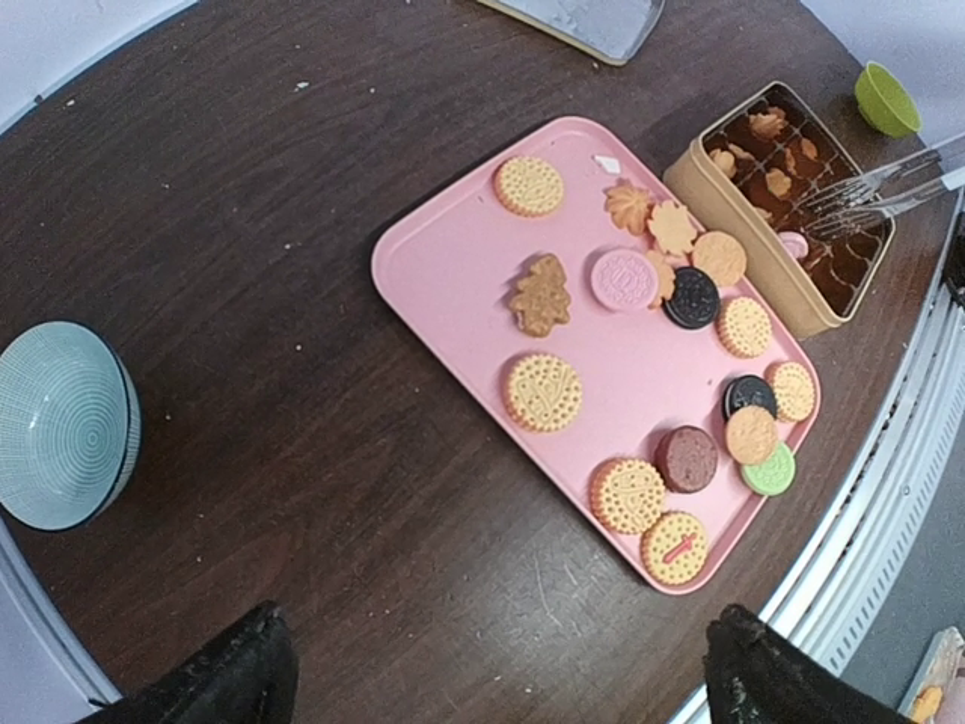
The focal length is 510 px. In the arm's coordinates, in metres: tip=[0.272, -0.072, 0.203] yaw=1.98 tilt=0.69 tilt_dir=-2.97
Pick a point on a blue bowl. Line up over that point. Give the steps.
Blue bowl: at (68, 398)
Going straight down, the gripper lands at: (435, 548)
Offset right in the image ≈ -0.224 m
Offset up in the image ≈ 0.069 m
Image right, in the arm's axes = (cos(yaw), sin(yaw)) = (cos(1.98), sin(1.98)) = (-0.398, 0.917)
Image up, in the arm's axes = (-sin(yaw), cos(yaw)) = (-0.917, -0.398)
Move = offset right · image right + offset up · image up = -0.224 · (-0.398, 0.917) + 0.069 · (-0.917, -0.398) = (0.026, -0.233) m
New position = tip + move = (0.272, -0.072) + (0.026, -0.233) = (0.298, -0.305) m
Distance to move = √(0.026² + (-0.233)²) = 0.234 m
Lined up before moving (within 0.02 m)? 0.234 ≥ 0.02, so no
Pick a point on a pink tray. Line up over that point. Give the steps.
Pink tray: at (447, 267)
Going straight down, the gripper lands at: (435, 548)
Offset right in the image ≈ 0.001 m
Offset up in the image ≈ 0.172 m
Image right, in the arm's axes = (cos(yaw), sin(yaw)) = (cos(1.98), sin(1.98)) = (-0.398, 0.917)
Image up, in the arm's axes = (-sin(yaw), cos(yaw)) = (-0.917, -0.398)
Move = offset right · image right + offset up · image up = 0.001 · (-0.398, 0.917) + 0.172 · (-0.917, -0.398) = (-0.158, -0.068) m
New position = tip + move = (0.272, -0.072) + (-0.158, -0.068) = (0.114, -0.140) m
Distance to move = √((-0.158)² + (-0.068)²) = 0.172 m
Lined up before moving (within 0.02 m)? 0.172 ≥ 0.02, so no
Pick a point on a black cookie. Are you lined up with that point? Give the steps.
Black cookie: at (691, 308)
Going straight down, the gripper lands at: (435, 548)
Offset right in the image ≈ 0.172 m
Offset up in the image ≈ 0.158 m
Image right, in the arm's axes = (cos(yaw), sin(yaw)) = (cos(1.98), sin(1.98)) = (-0.398, 0.917)
Image up, in the arm's axes = (-sin(yaw), cos(yaw)) = (-0.917, -0.398)
Move = offset right · image right + offset up · image up = 0.172 · (-0.398, 0.917) + 0.158 · (-0.917, -0.398) = (-0.213, 0.095) m
New position = tip + move = (0.272, -0.072) + (-0.213, 0.095) = (0.059, 0.023) m
Distance to move = √((-0.213)² + 0.095²) = 0.233 m
Lined up (within 0.02 m)? 0.233 ≥ 0.02, so no
